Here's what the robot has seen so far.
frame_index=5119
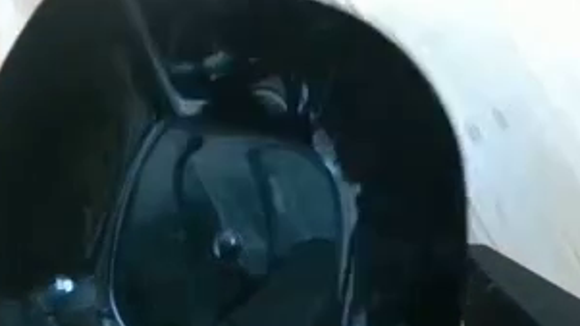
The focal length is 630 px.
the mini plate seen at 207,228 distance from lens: 12.6 cm
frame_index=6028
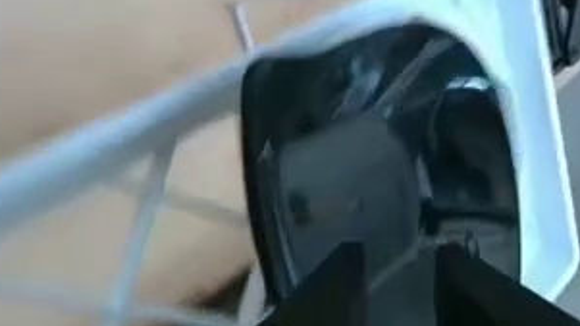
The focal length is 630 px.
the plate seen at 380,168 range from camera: 14.8 cm
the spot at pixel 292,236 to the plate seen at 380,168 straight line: 3.2 cm
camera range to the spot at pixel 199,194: 31.2 cm
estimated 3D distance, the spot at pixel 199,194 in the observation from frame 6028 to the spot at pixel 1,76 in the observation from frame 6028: 10.3 cm
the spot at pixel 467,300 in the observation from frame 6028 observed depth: 8.4 cm
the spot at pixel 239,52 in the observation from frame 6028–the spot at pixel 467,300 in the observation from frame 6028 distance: 25.4 cm
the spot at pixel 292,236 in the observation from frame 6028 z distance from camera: 12.8 cm
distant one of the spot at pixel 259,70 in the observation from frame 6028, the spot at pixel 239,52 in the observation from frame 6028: The spot at pixel 239,52 in the observation from frame 6028
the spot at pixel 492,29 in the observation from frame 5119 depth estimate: 13.5 cm
